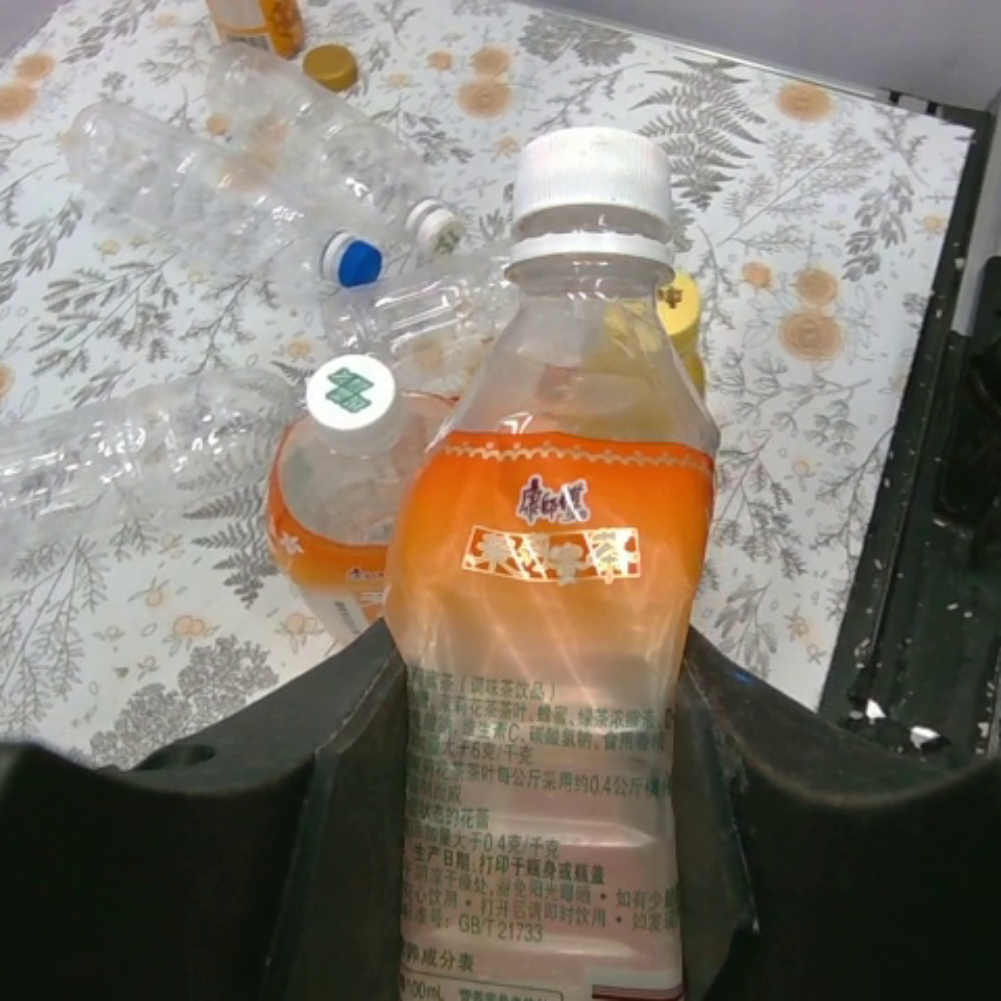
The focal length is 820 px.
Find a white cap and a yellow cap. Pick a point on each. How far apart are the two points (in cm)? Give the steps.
White cap: pixel (353, 401), depth: about 25.9 cm
Yellow cap: pixel (330, 63), depth: about 60.6 cm
Difference across the image: about 31.5 cm
Depth difference = 60.6 - 25.9 = 34.7 cm
Total distance = sqrt(difference across the image^2 + depth difference^2) = sqrt(31.5^2 + 34.7^2) = 46.9 cm
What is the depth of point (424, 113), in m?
0.601
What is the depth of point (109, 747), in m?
0.408
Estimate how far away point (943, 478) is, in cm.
47.1
